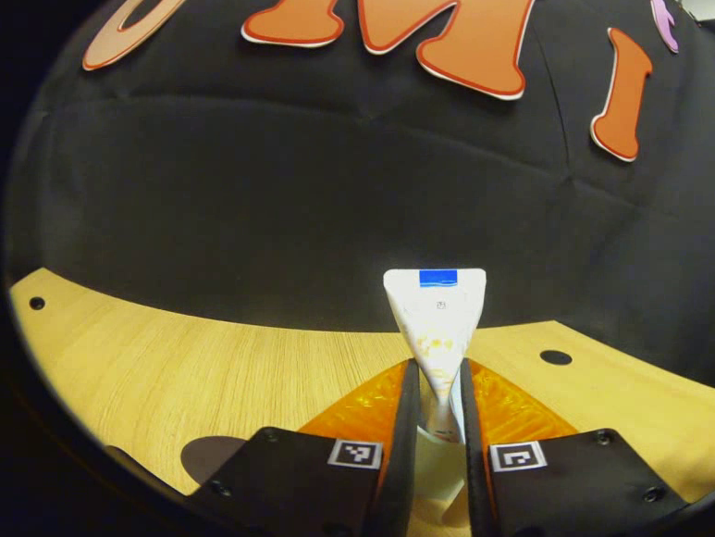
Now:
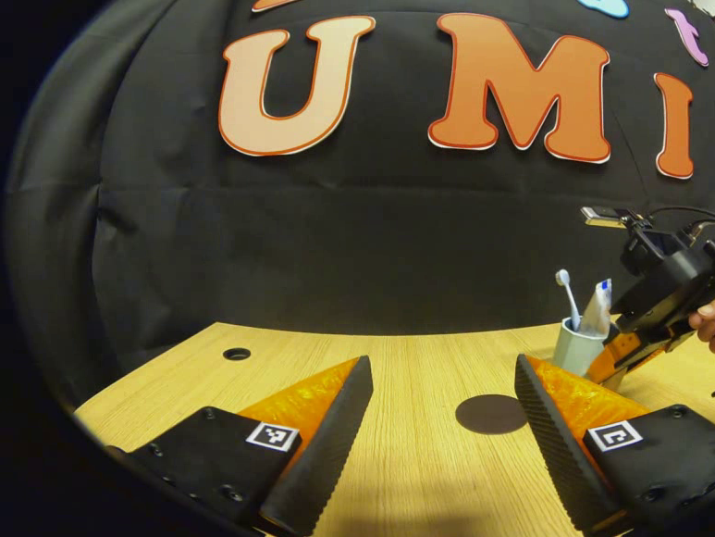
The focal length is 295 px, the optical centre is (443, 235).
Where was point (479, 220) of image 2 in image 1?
[281, 153]
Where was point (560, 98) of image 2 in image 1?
[460, 5]
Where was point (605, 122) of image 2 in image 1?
[524, 50]
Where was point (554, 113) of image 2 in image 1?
[444, 19]
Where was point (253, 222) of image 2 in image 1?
[70, 147]
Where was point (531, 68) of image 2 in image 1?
out of view
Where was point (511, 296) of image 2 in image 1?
[331, 284]
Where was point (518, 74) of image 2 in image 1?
out of view
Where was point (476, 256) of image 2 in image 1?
[272, 210]
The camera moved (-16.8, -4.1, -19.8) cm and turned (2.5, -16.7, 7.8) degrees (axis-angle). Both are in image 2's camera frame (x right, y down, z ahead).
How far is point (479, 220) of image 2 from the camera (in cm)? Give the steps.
In image 1: (281, 153)
Lens distortion: too large to triangulate
Depth by eye ~ 52.8 cm
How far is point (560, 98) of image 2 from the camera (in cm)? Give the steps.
In image 1: (460, 5)
Lens distortion: too large to triangulate
Depth by eye ~ 48.0 cm
